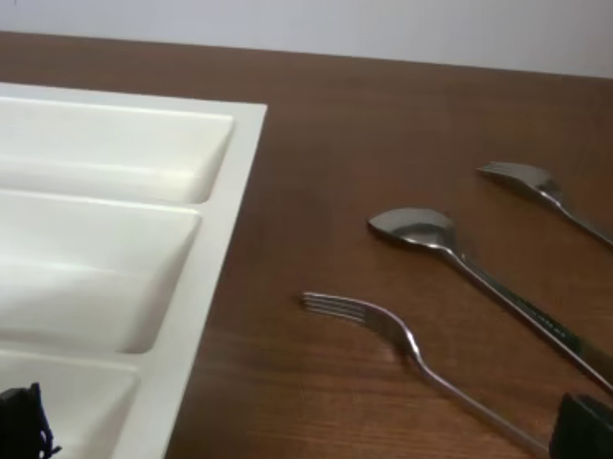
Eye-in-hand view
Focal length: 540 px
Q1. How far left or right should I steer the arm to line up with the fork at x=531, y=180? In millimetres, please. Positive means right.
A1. +176

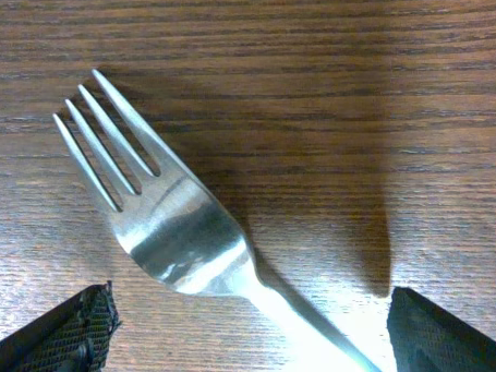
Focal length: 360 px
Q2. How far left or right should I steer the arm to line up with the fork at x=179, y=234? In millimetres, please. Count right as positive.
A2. -19

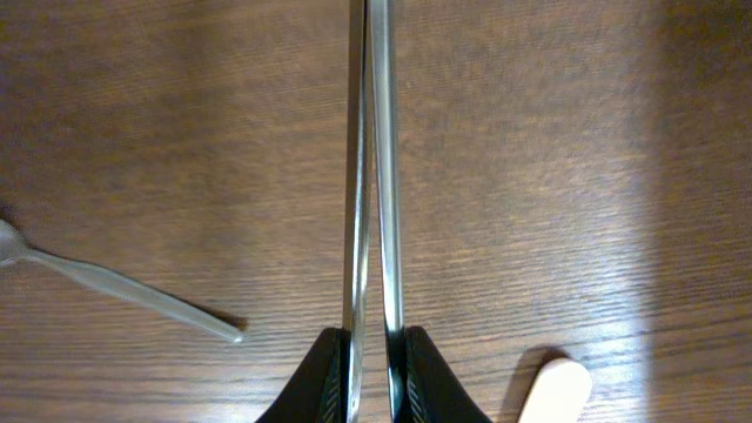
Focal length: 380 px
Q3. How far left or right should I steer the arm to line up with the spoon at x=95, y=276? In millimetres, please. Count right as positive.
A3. -121

